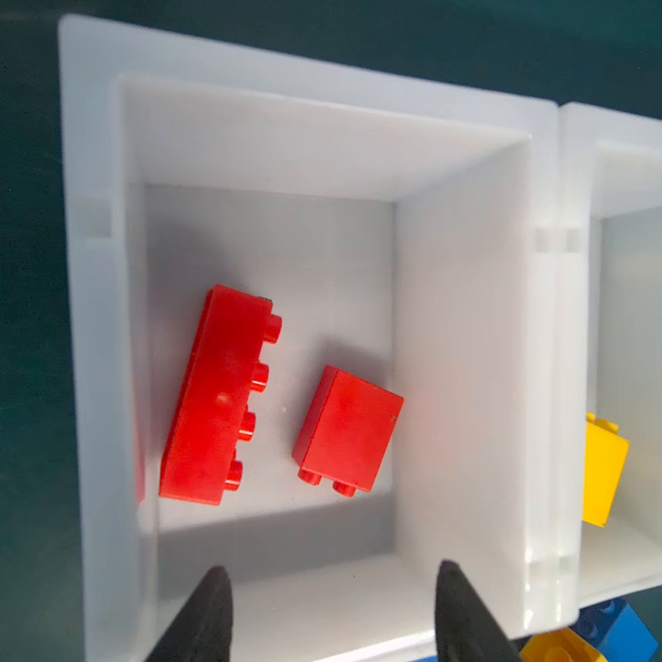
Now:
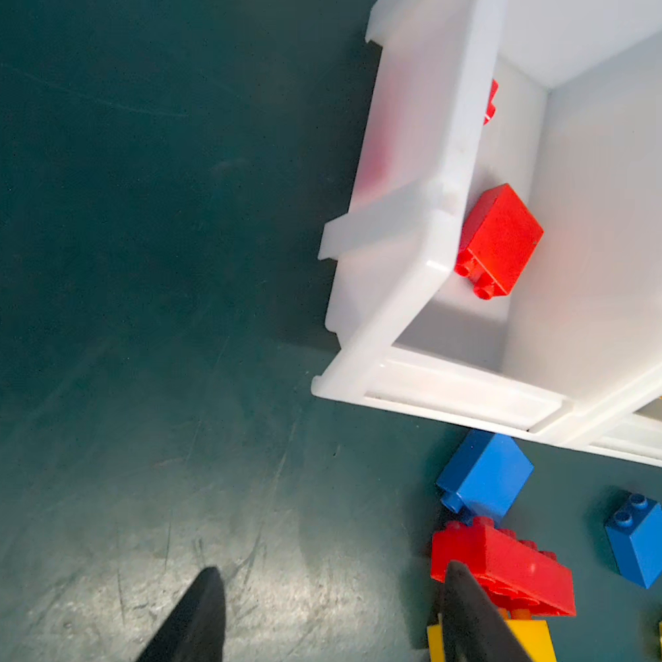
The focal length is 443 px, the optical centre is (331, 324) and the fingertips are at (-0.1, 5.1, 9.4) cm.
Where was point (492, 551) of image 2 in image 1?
out of view
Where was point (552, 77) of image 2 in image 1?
[390, 193]
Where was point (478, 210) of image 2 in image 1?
[316, 404]
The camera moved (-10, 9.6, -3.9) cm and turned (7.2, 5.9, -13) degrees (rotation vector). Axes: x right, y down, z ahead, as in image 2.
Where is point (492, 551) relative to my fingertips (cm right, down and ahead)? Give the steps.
In image 1: out of view, so can't triangulate
Estimated depth ~ 18.8 cm
Right of the camera ~ 6.9 cm
Down from the camera ~ 8.9 cm
Offset = (right, down, depth) - fingertips = (6.9, 8.9, 18.8) - (-0.1, 5.1, 9.4) = (7.0, 3.8, 9.4) cm
Between the fingers? no
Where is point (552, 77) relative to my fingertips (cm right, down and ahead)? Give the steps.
In image 1: (390, 193)
Lens distortion: small
With the camera's turn undone = (390, 193) rotated by (-7.2, -5.9, 13) degrees = (364, 263)
Parallax in x = 364 - 552 = -188 px
Pixels from centre = 364 - 331 = 33 px
Depth = (focal length * move right - pixels from centre * move ahead) / parallax = (443 * (-10) - 33 * (-3.9)) / (-188) = (-4430 - (-128.7)) / (-188) = -4301.3 / (-188) = 22.9 cm
Right of the camera ~ 11.5 cm
Down from the camera ~ -11.9 cm
Offset = (right, down, depth) - fingertips = (11.5, -11.9, 22.9) - (-0.1, 5.1, 9.4) = (11.6, -17.0, 13.5) cm
Between the fingers? no
